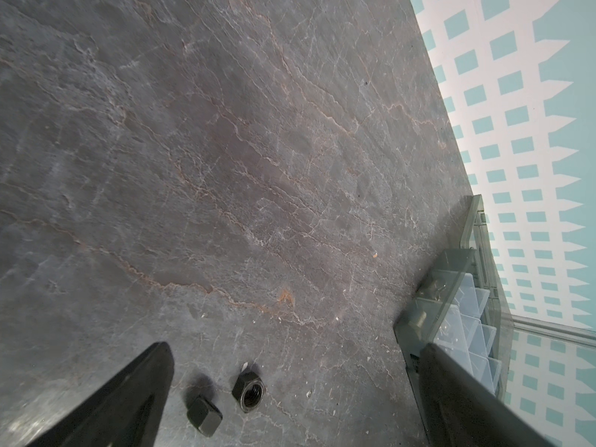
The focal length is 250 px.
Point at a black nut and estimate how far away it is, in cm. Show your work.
Position in the image: (249, 388)
Edge pixels: (239, 375), (258, 405)
Size in pixels = √((258 - 239)² + (405 - 375)²) = 36 px
Real size ≈ 2.6 cm
Depth = focal length × real size / size in pixels = 250 × 2.6 / 36 = 18.1 cm
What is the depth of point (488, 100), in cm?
45.7
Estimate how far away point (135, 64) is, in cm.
15.3
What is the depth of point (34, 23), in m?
0.126
